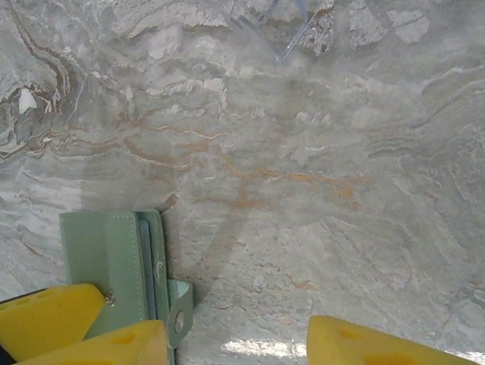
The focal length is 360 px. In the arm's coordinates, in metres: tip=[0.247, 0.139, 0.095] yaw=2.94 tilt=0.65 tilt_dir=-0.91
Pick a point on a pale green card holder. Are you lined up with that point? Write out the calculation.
Pale green card holder: pixel (114, 251)
Spot straight below the gripper: (326, 269)
Error right in the image ≈ -0.121 m
Error up in the image ≈ 0.003 m
Image right, in the arm's axes = (cos(yaw), sin(yaw)) = (cos(2.94), sin(2.94)) = (-0.980, 0.200)
Image up, in the arm's axes = (-sin(yaw), cos(yaw)) = (-0.200, -0.980)
Move = error right · image right + error up · image up = -0.121 · (-0.980, 0.200) + 0.003 · (-0.200, -0.980) = (0.118, -0.027) m
Goal = tip + move = (0.247, 0.139) + (0.118, -0.027) = (0.365, 0.112) m
Distance to move = √(0.118² + (-0.027)²) = 0.121 m
Lined up (within 0.02 m)? 0.121 ≥ 0.02, so no
